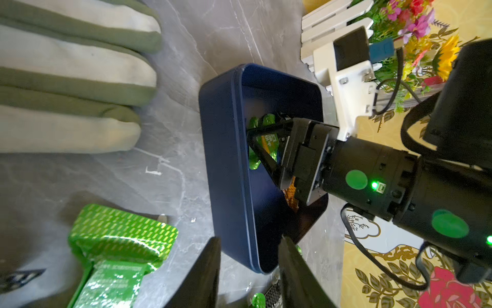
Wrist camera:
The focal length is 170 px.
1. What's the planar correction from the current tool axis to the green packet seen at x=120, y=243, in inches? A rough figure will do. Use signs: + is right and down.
[-4, 1]
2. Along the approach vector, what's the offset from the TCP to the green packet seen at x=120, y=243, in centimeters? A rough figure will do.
2
